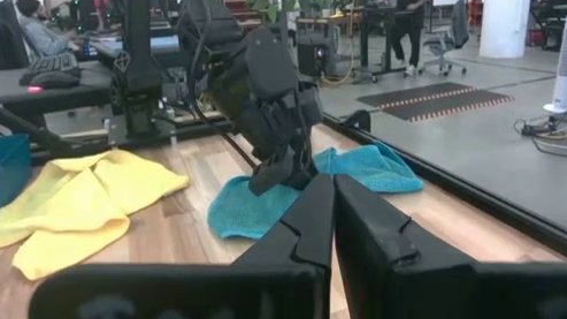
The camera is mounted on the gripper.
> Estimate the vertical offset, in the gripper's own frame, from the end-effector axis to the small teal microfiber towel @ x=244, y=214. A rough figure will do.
Shift 21 cm down.
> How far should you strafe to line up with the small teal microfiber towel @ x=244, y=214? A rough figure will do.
Something like 8 cm left.
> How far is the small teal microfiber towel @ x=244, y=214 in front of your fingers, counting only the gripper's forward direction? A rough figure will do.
Something like 30 cm.
